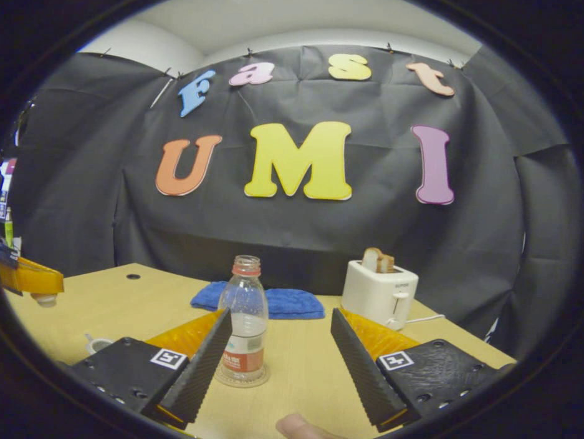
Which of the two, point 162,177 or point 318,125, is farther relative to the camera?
point 162,177

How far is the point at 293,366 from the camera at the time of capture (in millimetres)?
258

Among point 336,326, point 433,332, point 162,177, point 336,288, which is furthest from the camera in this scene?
point 162,177

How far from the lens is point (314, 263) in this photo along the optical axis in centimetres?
62.2

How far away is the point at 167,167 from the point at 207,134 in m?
0.258

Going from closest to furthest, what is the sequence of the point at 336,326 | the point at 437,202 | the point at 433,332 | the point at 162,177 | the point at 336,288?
the point at 336,326, the point at 433,332, the point at 437,202, the point at 336,288, the point at 162,177

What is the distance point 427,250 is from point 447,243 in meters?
0.080

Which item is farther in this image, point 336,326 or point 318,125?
point 318,125

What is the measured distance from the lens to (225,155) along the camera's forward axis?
721mm

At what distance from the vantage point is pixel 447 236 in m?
0.500

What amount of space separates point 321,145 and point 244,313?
0.607 metres

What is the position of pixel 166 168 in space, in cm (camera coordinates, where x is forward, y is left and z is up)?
(77.7, 59.0, 27.5)

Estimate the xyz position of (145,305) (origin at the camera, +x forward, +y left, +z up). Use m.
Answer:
(0.378, 0.390, -0.260)

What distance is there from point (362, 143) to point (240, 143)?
453 millimetres

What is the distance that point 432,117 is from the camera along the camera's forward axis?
50.5 cm

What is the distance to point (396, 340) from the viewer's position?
0.272 feet

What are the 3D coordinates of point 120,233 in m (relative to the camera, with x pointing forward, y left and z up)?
(0.816, 0.970, -0.085)

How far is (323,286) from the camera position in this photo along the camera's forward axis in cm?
63.1

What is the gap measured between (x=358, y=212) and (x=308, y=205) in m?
0.160

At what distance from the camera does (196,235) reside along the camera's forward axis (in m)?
0.703

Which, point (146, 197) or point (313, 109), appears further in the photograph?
point (146, 197)

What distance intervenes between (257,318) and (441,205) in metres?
0.623

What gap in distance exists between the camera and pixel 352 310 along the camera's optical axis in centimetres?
45.0
